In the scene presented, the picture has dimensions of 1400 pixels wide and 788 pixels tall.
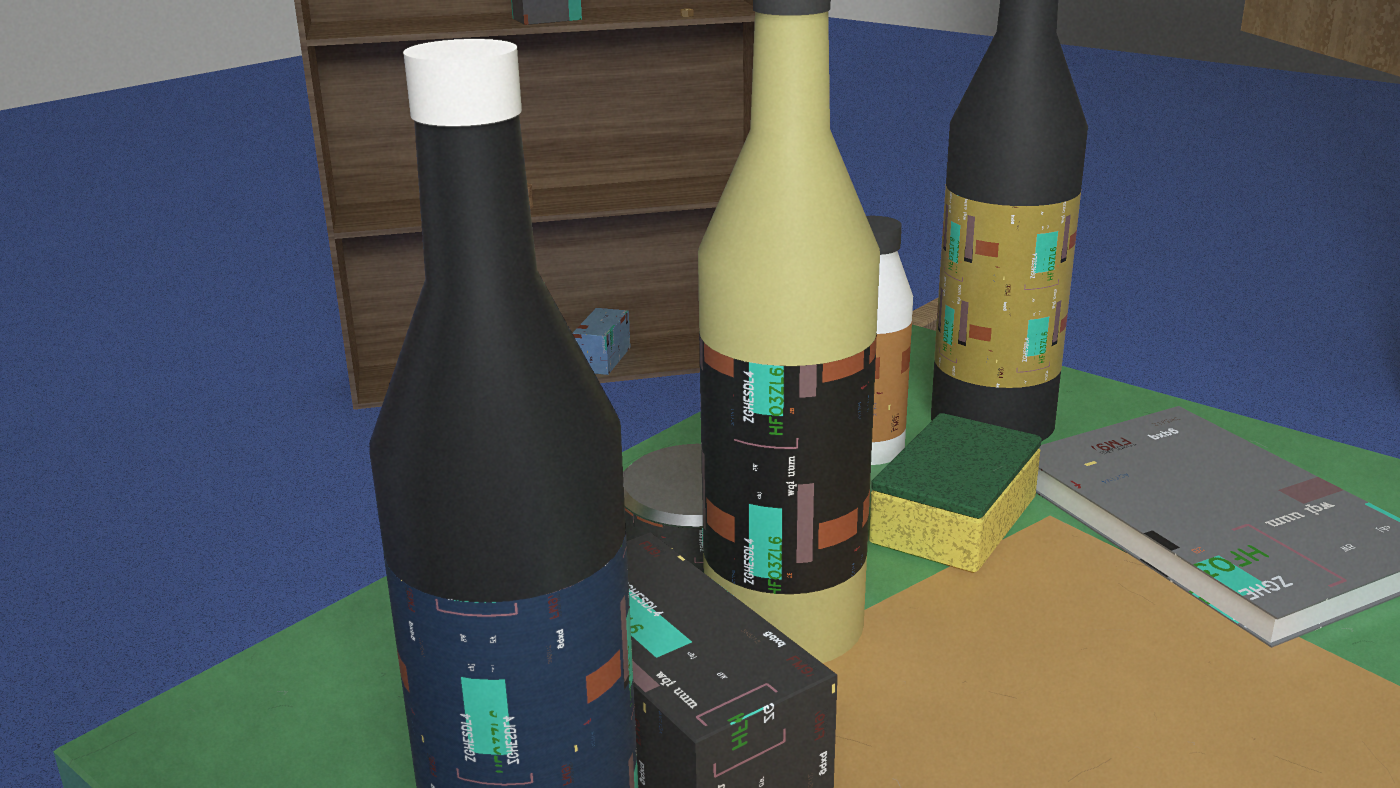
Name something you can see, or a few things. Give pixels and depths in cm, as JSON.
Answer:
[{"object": "bottle", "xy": [499, 473], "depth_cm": 36.5}]

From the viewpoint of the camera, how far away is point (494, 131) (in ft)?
1.141

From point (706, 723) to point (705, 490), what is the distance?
15.1cm

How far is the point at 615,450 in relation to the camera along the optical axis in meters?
0.391

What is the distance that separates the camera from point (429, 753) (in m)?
0.416

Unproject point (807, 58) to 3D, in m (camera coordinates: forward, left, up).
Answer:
(0.500, -0.041, 0.128)

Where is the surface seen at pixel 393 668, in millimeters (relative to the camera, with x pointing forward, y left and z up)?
(598, 140, -126)

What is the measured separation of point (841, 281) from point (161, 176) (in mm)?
3523

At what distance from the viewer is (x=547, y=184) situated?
7.662ft

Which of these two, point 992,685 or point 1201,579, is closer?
point 992,685

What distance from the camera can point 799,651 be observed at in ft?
1.597

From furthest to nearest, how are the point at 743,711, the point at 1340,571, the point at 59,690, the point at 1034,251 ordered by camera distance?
the point at 59,690
the point at 1034,251
the point at 1340,571
the point at 743,711

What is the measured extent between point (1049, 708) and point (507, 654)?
27.8cm

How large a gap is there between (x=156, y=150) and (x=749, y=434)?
149.54 inches

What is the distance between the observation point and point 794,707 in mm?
467

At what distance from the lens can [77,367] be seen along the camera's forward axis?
96.20 inches

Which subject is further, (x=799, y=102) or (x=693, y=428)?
(x=693, y=428)

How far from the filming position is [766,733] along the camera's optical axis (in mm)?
463
